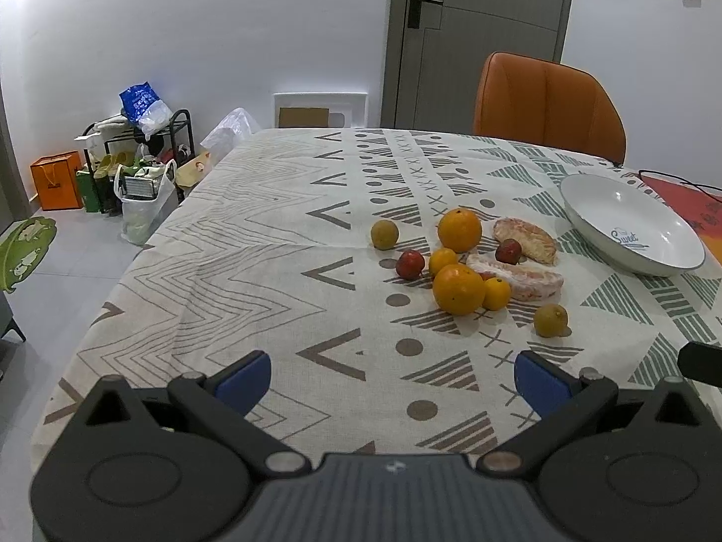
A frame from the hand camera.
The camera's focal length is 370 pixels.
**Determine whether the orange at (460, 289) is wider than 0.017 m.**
Yes.

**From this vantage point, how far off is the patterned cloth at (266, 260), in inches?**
12 in.

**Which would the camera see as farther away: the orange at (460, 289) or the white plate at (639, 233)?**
The white plate.

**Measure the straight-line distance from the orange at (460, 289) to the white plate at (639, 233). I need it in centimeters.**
31 cm.

